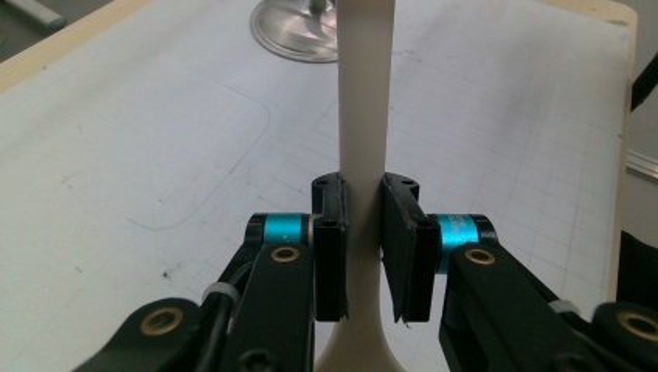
**How far is the handle near x=362, y=117 from the point at x=627, y=36?
a) 0.49 m b) 1.14 m c) 0.75 m d) 0.32 m**
a

**How far off is the handle near x=362, y=117 from whoever took this picture?
a) 0.08 m b) 0.04 m**
a

**How far are the point at x=48, y=165 and the point at x=140, y=254 from each other?
a) 0.22 m b) 0.12 m**
b

**How far off is the point at x=20, y=247 from the point at x=640, y=155?
a) 1.52 m b) 2.28 m c) 1.01 m d) 3.43 m**
a

**Estimate the camera's range to the point at x=48, y=165.
a) 0.65 m b) 0.41 m c) 0.16 m d) 0.26 m**
d

